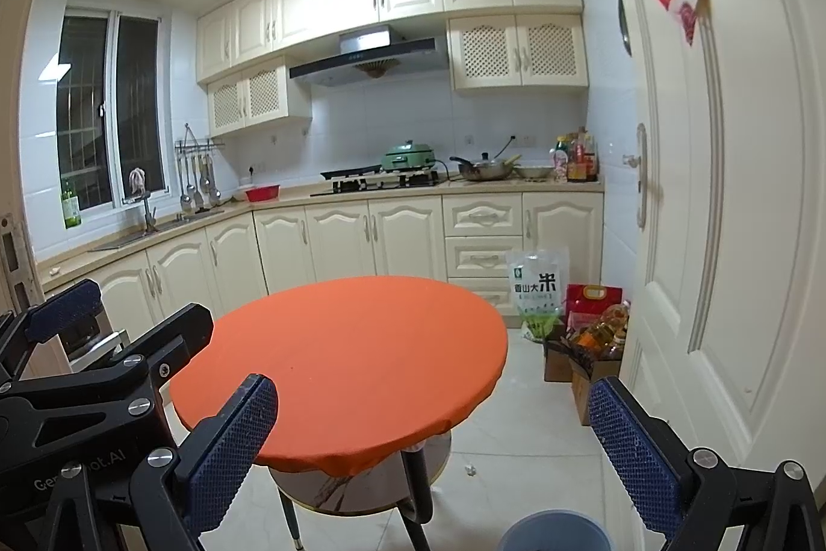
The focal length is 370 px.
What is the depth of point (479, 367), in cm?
48.0
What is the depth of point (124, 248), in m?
1.200
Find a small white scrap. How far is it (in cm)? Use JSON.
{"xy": [469, 468], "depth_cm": 110.1}
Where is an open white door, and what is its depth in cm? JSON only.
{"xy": [734, 245], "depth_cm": 36.8}
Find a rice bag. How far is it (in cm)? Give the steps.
Position in the image: (536, 289)
Edges: (537, 250), (542, 340)
Size in pixels = √((542 - 537)² + (340 - 250)²) = 90 px
Physical size ≈ 45.2 cm
Distance = focal length · physical size / size in pixels = 370 · 45.2 / 90 = 185.8 cm
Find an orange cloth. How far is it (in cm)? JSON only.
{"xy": [344, 361], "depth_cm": 51.1}
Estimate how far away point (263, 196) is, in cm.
219.9
